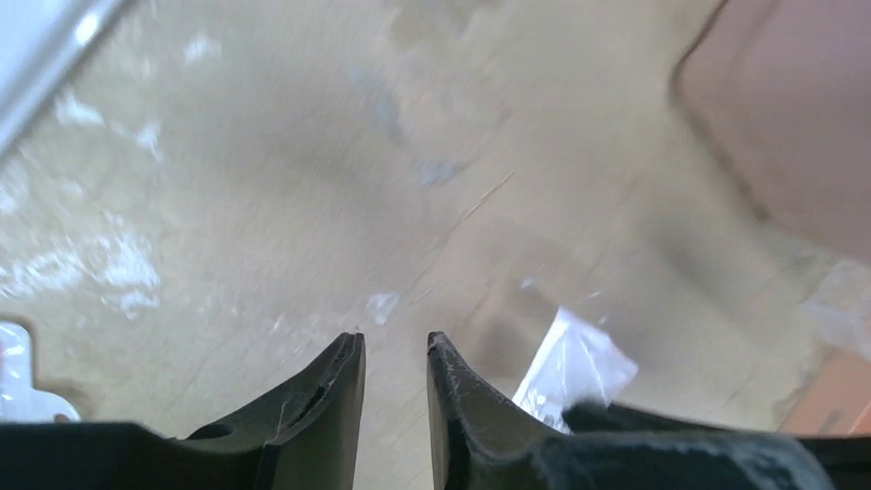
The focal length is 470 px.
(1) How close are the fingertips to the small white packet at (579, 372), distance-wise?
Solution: Something like 10.2 centimeters.
